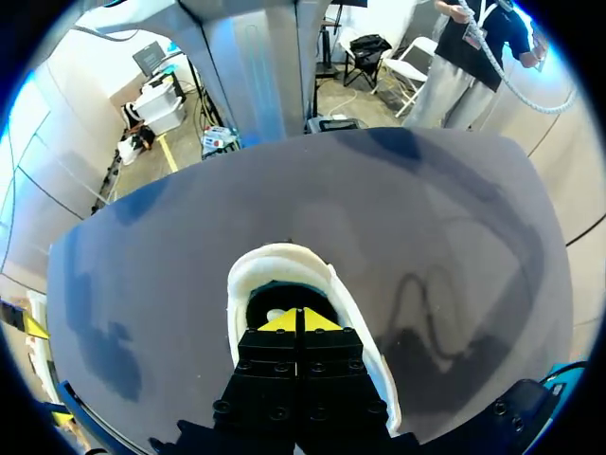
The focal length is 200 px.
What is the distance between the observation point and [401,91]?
63.22 inches

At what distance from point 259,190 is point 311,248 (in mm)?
102

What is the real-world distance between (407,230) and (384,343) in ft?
0.431

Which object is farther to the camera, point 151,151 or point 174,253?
point 151,151

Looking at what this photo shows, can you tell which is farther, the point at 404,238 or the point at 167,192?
the point at 167,192

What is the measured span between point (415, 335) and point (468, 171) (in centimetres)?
28.9

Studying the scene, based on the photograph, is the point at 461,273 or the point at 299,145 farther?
the point at 299,145

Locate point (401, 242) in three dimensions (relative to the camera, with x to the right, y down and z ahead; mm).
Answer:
(117, 11, 212)

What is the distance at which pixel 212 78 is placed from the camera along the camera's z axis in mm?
403

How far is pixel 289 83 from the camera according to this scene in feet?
1.460

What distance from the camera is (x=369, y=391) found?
0.157 ft

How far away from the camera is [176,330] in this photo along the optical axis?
185mm

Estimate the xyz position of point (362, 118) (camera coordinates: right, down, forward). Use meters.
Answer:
(0.501, -0.940, 1.404)

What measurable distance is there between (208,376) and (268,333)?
0.168 meters

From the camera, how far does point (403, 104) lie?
1.481 meters

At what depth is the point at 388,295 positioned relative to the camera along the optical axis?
0.624 ft

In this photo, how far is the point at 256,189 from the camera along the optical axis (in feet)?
0.820

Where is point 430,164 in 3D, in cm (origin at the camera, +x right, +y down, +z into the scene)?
(20.3, -10.6, 25.5)

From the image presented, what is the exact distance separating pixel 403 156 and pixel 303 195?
0.556 ft

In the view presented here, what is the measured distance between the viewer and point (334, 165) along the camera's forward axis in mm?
258

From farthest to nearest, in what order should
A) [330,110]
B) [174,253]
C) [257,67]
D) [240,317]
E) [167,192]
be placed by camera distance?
1. [330,110]
2. [257,67]
3. [167,192]
4. [174,253]
5. [240,317]

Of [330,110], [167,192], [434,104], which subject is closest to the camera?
[167,192]

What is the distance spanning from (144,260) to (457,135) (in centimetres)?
60.8
